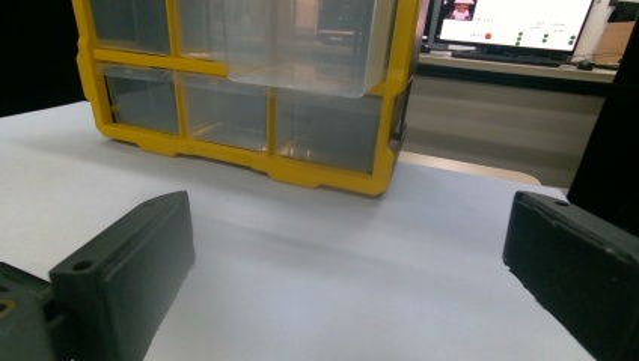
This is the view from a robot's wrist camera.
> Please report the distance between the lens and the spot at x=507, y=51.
Estimated at 5.0ft.
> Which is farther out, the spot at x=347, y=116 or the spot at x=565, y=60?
That would be the spot at x=565, y=60.
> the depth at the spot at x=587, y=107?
4.3ft.
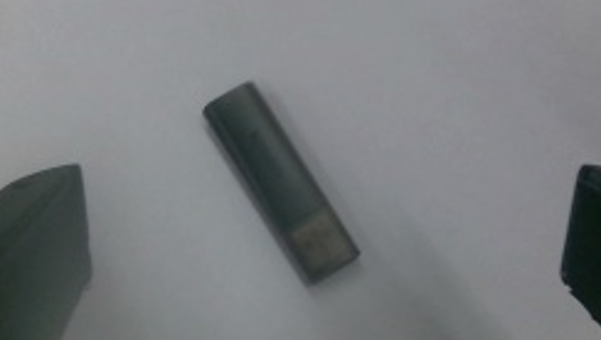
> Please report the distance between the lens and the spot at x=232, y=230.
Estimated at 0.5ft.
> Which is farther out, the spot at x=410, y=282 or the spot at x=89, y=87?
That would be the spot at x=89, y=87.
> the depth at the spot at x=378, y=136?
0.5ft.
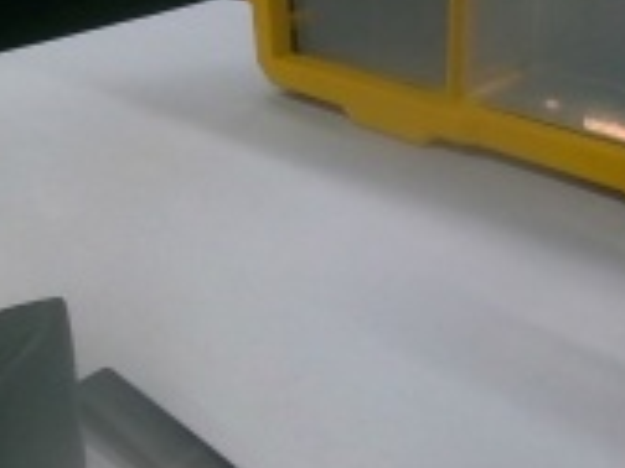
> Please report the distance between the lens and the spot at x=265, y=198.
Estimated at 1.2ft.
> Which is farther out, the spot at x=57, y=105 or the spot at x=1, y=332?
That would be the spot at x=57, y=105.
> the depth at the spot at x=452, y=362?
0.8ft.
